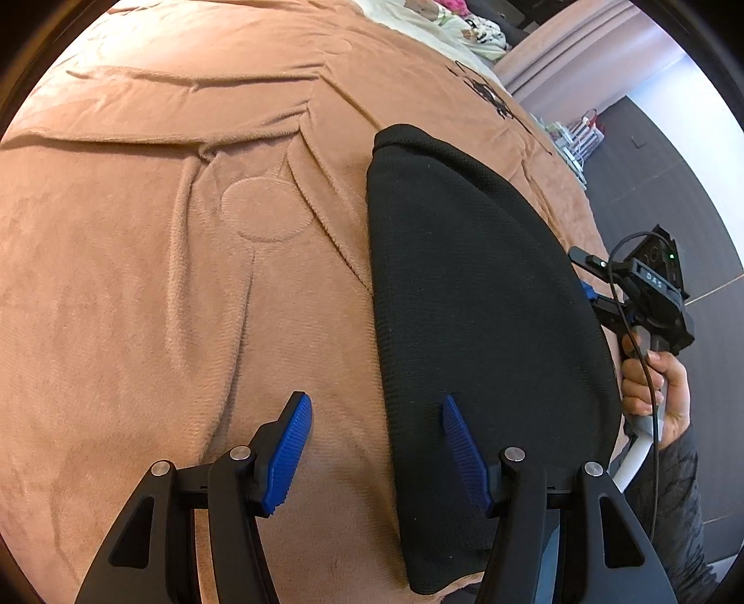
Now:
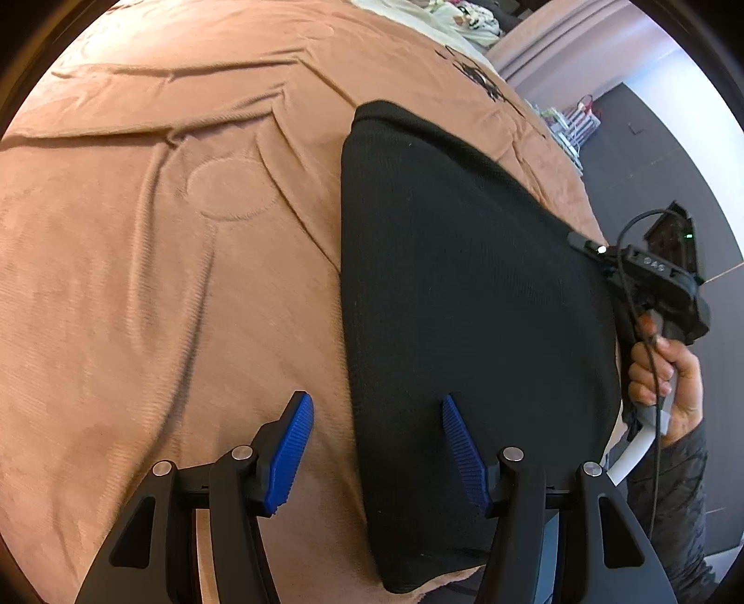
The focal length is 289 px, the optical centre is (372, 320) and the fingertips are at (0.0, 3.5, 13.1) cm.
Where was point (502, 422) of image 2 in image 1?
[510, 425]
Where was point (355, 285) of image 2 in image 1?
[384, 306]
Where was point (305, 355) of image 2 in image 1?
[343, 376]
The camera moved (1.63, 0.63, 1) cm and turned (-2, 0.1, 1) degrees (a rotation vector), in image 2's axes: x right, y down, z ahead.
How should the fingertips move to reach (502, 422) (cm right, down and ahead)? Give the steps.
Match in image 1: (510, 425)
Lens distortion: too large to triangulate
Depth by eye ≈ 14.8 cm
Right of the camera ≈ 7.5 cm
Down from the camera ≈ 5.9 cm
Offset = (right, down, depth) - fingertips = (7.5, 5.9, 14.8) - (0.0, 3.5, 13.1) = (7.5, 2.4, 1.7) cm
Between the fingers? no
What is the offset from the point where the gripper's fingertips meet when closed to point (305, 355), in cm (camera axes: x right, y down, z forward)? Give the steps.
Match in image 1: (343, 376)
Lens distortion: small
Without the rotation = (343, 376) rotated by (2, -0.1, -1) degrees = (344, 366)
Shift in x = 344 - 305 = 39 px
Pixels from centre = 344 - 372 = -28 px
Depth = (focal length · move right - pixels from centre · move ahead) / shift = (289 · 1.63 - (-28) · 1) / 39 = (471.07 - (-28)) / 39 = 499.07 / 39 = 12.8 cm
Right of the camera = (x - centre x) · depth / focal length = (305 - 372) · 12.8 / 289 = -3.0 cm
Down from the camera = (y - centre y) · depth / focal length = (355 - 320) · 12.8 / 289 = 1.6 cm
Offset = (right, down, depth) - fingertips = (-3.0, 1.6, 12.8) - (0.0, 3.5, 13.1) = (-3.0, -1.9, -0.3) cm
Between the fingers? no
